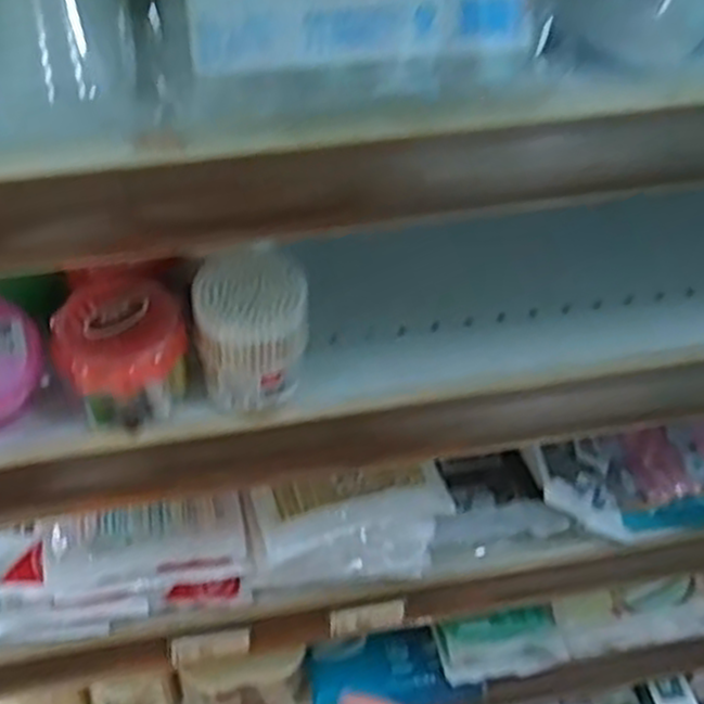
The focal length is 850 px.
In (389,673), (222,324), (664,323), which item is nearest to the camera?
(222,324)

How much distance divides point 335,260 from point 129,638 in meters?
0.341

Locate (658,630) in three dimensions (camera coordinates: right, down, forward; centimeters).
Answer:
(29.5, 26.5, 91.0)

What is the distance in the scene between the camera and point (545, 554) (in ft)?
2.399

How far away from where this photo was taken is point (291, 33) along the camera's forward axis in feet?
1.084

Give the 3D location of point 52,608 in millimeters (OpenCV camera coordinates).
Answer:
(-219, 182, 637)

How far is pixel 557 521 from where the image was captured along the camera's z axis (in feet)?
2.361

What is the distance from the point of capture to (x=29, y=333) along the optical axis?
45.6 cm

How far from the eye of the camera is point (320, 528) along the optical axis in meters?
0.633

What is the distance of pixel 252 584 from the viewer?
0.681m

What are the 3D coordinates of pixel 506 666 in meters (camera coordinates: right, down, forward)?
(0.142, 0.292, 0.879)

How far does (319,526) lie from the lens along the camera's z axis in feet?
2.077

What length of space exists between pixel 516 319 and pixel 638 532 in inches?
10.49

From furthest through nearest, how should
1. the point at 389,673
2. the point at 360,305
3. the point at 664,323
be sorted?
1. the point at 389,673
2. the point at 664,323
3. the point at 360,305

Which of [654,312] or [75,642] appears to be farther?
[75,642]

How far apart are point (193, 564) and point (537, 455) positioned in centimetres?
27.3

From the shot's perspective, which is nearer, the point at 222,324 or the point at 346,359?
the point at 222,324

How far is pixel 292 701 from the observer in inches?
34.17

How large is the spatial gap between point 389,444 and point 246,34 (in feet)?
1.232

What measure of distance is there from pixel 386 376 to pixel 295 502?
0.132 m

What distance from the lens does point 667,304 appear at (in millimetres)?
605

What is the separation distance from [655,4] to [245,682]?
669mm
